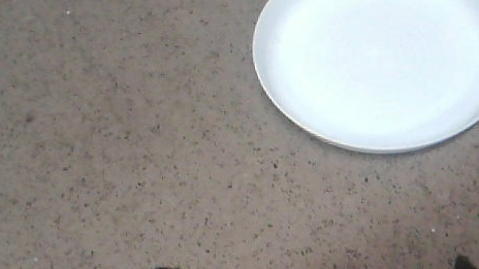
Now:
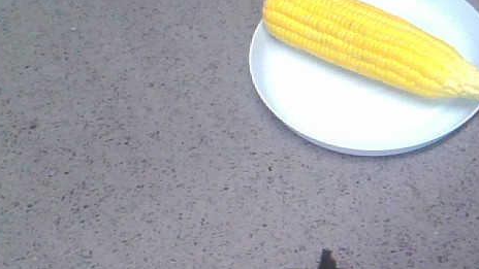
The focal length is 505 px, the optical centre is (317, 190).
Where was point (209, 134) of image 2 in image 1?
[211, 128]
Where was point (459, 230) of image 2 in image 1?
[471, 232]
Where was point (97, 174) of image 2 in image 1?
[97, 171]
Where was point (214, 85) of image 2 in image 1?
[216, 74]
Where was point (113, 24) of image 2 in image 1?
[110, 7]
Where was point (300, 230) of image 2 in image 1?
[307, 231]
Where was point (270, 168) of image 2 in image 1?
[276, 165]
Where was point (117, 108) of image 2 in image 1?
[116, 99]
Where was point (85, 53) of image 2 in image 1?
[81, 39]
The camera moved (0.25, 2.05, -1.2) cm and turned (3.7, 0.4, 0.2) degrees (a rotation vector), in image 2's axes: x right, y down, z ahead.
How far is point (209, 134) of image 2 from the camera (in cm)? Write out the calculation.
Same point in image 1: (211, 128)
Lens distortion: small
Without the rotation = (211, 128) rotated by (-3.7, -0.4, -0.2) degrees = (208, 161)
Disparity in y = 161 - 134 = 27 px
Pixels from centre = 161 - 190 = -29 px
Depth = (focal length * move down - pixels from centre * move ahead) / disparity = (505 * 2.05 - (-29) * (-1.2)) / 27 = (1035.25 - 34.8) / 27 = 1000.45 / 27 = 37.1 cm
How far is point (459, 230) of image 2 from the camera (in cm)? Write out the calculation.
Same point in image 1: (471, 232)
Lens distortion: small
Without the rotation = (471, 232) rotated by (-3.7, -0.4, -0.2) degrees = (468, 264)
Disparity in y = 264 - 230 = 34 px
Pixels from centre = 264 - 190 = 74 px
Depth = (focal length * move down - pixels from centre * move ahead) / disparity = (505 * 2.05 - 74 * (-1.2)) / 34 = (1035.25 - (-88.8)) / 34 = 1124.05 / 34 = 33.1 cm
